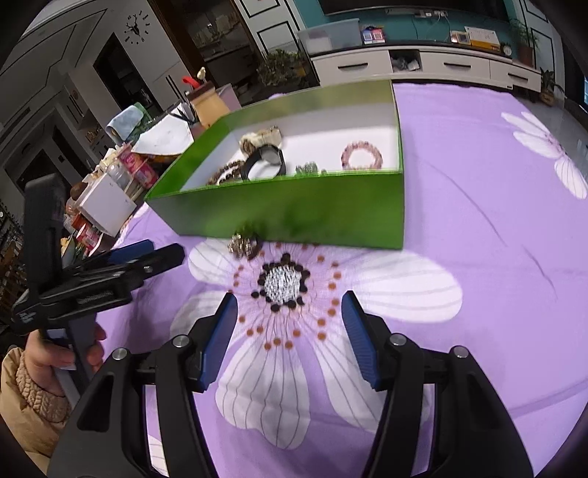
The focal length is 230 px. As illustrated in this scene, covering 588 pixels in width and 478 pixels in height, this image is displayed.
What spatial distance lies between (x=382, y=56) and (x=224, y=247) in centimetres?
177.8

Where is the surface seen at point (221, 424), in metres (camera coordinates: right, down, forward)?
(-0.052, 0.140, 0.121)

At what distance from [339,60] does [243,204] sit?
1.766m

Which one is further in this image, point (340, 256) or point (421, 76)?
point (421, 76)

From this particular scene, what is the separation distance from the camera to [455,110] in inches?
9.80

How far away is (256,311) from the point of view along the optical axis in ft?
0.572

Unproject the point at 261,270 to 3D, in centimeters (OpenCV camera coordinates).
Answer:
(-2.6, 2.8, 20.0)

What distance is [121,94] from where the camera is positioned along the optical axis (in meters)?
2.398

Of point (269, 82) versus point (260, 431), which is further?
point (269, 82)

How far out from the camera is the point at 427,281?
13.8 cm

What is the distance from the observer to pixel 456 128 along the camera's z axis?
221mm

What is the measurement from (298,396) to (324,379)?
0.022 metres

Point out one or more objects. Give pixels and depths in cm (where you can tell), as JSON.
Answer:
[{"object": "pink bead bracelet", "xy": [362, 156]}, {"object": "gold hair tie", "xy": [244, 245]}, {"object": "green box", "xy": [294, 210], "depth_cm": 16.2}]

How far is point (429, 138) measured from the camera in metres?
0.228

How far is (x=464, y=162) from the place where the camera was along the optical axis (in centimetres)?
18.5

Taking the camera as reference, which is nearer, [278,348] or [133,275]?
[133,275]

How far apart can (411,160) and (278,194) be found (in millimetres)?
166

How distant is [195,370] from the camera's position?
64 mm
